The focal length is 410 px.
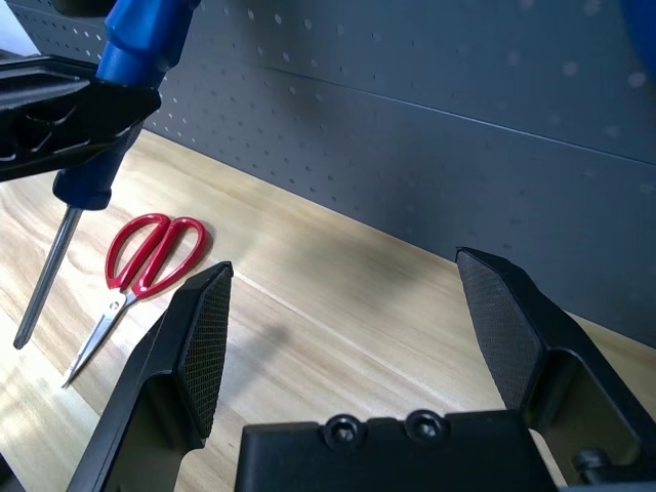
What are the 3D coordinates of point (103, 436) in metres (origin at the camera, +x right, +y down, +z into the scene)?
(-0.038, 0.033, 0.070)

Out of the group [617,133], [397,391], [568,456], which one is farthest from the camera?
[397,391]

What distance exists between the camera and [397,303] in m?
0.30

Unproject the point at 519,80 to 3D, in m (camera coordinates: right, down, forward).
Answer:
(0.101, -0.085, 0.206)

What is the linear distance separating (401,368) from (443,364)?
28 mm

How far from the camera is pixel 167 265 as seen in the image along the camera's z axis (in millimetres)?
352

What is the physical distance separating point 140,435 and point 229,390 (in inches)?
8.33

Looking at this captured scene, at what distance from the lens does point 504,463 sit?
2.26 inches

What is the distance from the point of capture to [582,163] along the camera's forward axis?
216 mm

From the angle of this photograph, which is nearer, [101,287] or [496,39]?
[496,39]

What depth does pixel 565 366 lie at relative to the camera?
0.08 meters

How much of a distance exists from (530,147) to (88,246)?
1.255 ft

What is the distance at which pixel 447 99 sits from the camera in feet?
0.78

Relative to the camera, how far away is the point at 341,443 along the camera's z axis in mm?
61

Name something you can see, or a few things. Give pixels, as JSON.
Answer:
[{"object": "red-handled scissors", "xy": [138, 269]}]

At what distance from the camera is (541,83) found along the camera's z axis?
20.1 cm

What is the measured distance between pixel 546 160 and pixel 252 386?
0.23m

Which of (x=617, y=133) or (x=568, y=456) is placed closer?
(x=568, y=456)
